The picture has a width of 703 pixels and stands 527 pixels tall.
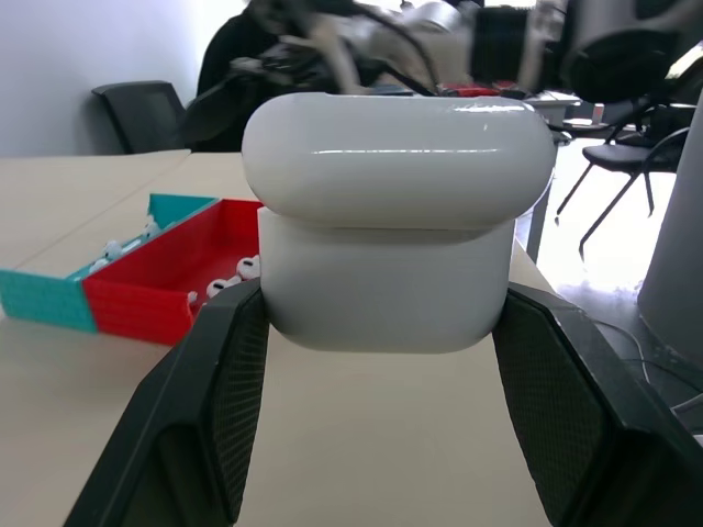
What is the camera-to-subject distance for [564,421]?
65 millimetres

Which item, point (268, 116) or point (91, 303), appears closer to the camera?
point (268, 116)

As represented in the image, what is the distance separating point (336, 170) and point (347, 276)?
0.070 feet

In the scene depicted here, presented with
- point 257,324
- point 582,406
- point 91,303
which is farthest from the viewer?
point 91,303

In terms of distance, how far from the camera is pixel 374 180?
7.0 centimetres

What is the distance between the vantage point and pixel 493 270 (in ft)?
0.269

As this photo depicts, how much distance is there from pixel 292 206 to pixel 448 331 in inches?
1.52

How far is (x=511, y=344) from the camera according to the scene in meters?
0.086

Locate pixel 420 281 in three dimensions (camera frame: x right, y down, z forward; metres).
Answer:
(0.013, 0.003, 0.082)

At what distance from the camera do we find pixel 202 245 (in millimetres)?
363

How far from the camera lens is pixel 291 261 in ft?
0.272

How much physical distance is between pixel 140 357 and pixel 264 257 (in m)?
0.195

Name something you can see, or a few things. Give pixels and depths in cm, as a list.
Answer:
- case [394,220]: 7.4 cm

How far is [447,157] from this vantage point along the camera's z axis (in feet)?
0.229

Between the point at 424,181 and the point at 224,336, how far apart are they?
4.1 cm

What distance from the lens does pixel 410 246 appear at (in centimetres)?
8.0

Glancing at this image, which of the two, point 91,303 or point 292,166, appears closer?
point 292,166

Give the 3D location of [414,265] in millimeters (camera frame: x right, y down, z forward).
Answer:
(12, 0, 81)
